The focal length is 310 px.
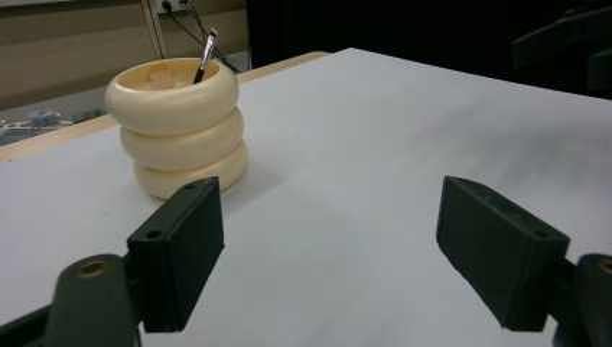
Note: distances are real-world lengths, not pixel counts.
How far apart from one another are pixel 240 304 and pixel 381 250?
0.106 metres

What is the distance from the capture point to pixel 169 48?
5.483 ft

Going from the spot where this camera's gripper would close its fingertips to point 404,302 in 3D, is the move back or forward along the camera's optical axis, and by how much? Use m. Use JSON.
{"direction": "forward", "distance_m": 0.084}

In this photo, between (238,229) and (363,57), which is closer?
(238,229)

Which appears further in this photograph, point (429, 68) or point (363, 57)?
point (363, 57)

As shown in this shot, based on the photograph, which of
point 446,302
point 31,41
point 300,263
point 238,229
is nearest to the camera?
point 446,302

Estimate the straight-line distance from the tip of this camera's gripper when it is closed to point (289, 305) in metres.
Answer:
0.113

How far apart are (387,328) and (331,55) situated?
21.92 inches

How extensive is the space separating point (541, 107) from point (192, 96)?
46.1 cm

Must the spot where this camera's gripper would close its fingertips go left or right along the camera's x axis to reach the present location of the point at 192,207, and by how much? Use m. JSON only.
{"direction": "left", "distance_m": 0.039}

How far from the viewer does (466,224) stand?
9.0cm

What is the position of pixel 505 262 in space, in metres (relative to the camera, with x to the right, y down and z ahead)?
(0.048, 0.021, 0.074)

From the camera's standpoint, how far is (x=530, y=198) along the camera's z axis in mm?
277

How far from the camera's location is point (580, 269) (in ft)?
0.209

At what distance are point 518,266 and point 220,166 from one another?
0.232 metres

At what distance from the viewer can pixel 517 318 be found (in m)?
0.073

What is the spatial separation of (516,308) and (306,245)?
0.172m

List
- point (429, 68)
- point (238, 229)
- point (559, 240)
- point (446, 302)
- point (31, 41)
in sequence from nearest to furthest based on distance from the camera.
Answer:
point (559, 240)
point (446, 302)
point (238, 229)
point (429, 68)
point (31, 41)

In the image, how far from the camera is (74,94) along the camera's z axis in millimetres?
1489

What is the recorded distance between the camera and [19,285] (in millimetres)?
208

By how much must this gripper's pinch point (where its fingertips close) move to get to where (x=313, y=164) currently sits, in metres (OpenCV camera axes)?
(-0.002, -0.017, 0.208)

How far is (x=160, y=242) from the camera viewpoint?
65 millimetres

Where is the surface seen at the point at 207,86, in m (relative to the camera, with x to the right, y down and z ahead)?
(-0.074, -0.065, 0.233)

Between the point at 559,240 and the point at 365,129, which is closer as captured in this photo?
the point at 559,240

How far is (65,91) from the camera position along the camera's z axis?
1.460 metres

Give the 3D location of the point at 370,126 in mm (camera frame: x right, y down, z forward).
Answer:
(79, -58, 387)

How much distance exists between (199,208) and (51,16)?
1.759m
